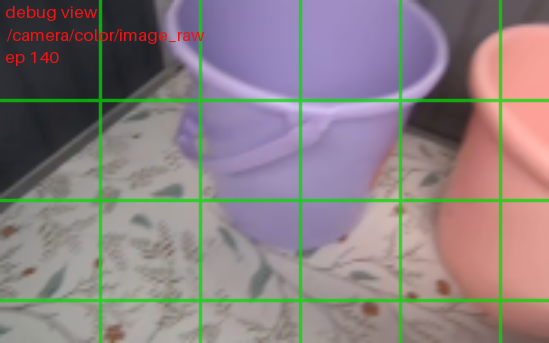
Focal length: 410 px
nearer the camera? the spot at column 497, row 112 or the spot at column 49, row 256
the spot at column 497, row 112

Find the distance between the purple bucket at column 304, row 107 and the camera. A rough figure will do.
around 0.23 metres

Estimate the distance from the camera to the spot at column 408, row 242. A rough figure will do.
around 0.39 metres

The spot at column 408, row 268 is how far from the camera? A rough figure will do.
around 0.37 metres

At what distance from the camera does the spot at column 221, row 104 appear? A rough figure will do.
around 0.27 metres

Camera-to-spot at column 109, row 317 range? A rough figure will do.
around 0.34 metres

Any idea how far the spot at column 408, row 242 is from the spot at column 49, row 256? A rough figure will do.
around 0.32 metres

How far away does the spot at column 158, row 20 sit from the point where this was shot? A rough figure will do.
around 0.58 metres

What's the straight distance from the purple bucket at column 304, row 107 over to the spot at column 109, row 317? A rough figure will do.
around 0.22 metres

